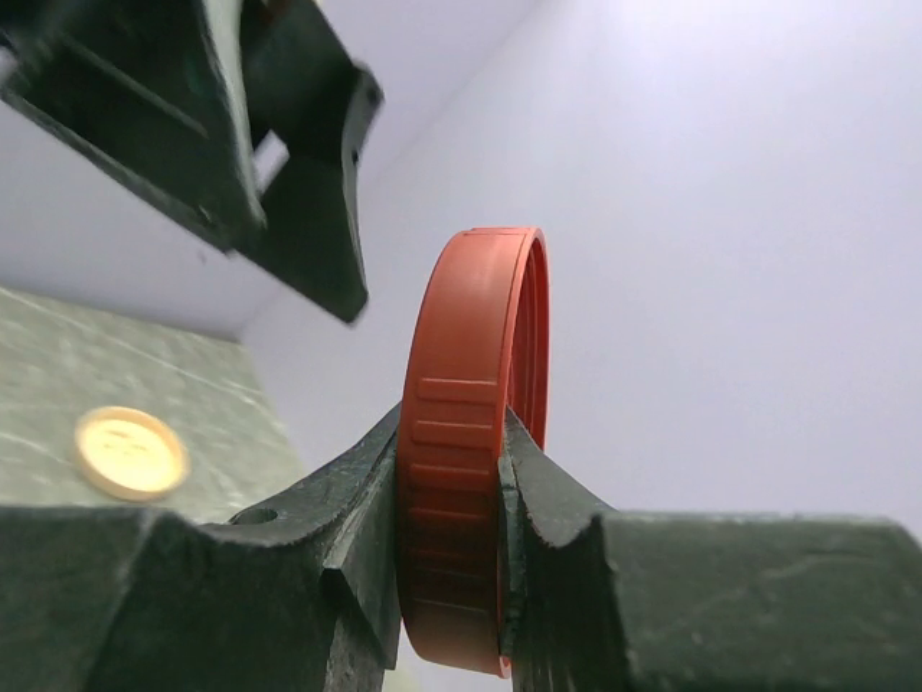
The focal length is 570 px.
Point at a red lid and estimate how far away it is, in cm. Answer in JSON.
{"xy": [479, 356], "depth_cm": 10.7}
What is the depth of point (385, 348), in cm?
86.0
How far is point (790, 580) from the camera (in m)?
0.031
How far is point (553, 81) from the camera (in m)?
0.814
